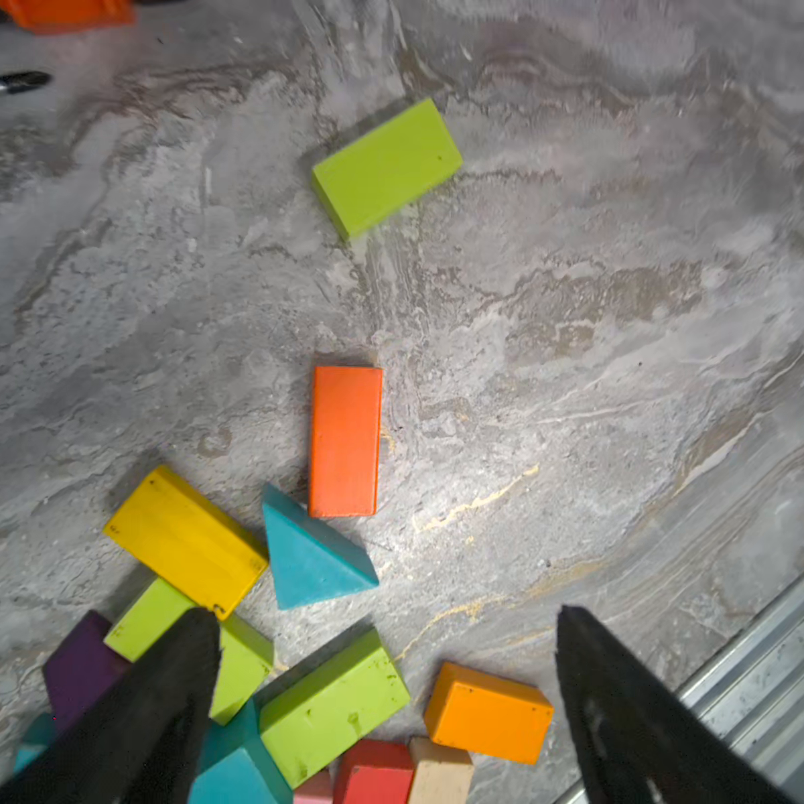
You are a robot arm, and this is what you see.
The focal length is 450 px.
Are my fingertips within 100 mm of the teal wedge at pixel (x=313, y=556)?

Yes

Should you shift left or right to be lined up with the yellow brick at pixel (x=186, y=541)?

Left

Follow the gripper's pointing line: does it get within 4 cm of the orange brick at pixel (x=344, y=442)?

Yes

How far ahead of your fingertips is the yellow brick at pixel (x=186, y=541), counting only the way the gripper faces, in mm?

71 mm

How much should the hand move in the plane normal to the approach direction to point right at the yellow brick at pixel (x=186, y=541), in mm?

Left by 81 mm; down by 47 mm

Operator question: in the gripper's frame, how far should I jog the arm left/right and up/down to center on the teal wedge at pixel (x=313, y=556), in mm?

Left by 29 mm; down by 48 mm

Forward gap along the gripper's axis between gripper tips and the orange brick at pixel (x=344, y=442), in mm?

94 mm

